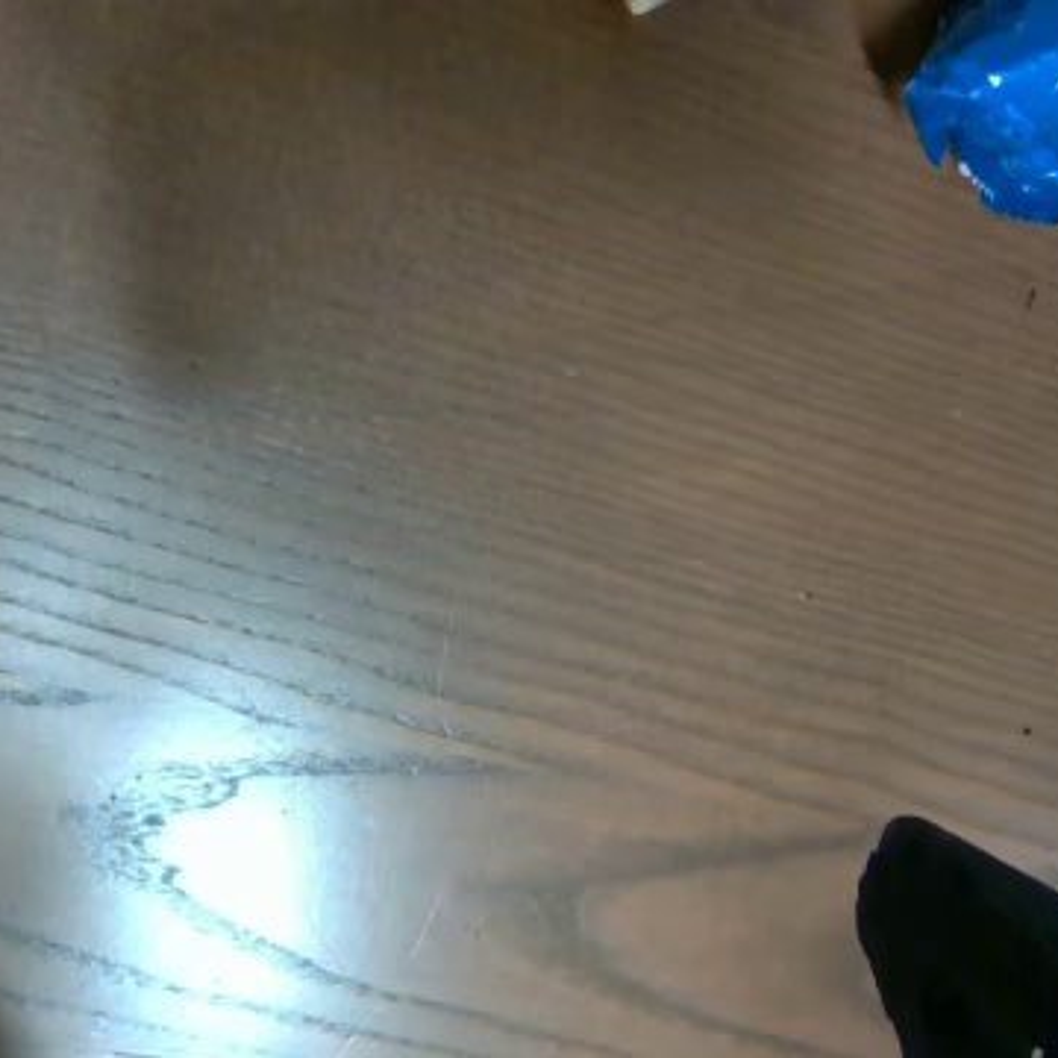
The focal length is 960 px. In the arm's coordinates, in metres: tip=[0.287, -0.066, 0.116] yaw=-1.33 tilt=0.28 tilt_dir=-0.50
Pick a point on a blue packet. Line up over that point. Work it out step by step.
Blue packet: at (1047, 107)
Going straight down, the gripper lands at: (292, 540)
Gap right in the image ~ 0.147 m
Gap up in the image ~ 0.093 m
Image right, in the arm's axes = (cos(yaw), sin(yaw)) = (cos(-1.33), sin(-1.33)) = (0.238, -0.971)
Image up, in the arm's axes = (-sin(yaw), cos(yaw)) = (0.971, 0.238)
Move = gap right * image right + gap up * image up = 0.147 * (0.238, -0.971) + 0.093 * (0.971, 0.238) = (0.125, -0.121) m
Goal = tip + move = (0.287, -0.066) + (0.125, -0.121) = (0.412, -0.187) m
Length of the move = sqrt(0.125**2 + (-0.121)**2) = 0.174 m
Lined up before moving (within 0.02 m)? 0.174 >= 0.02, so no
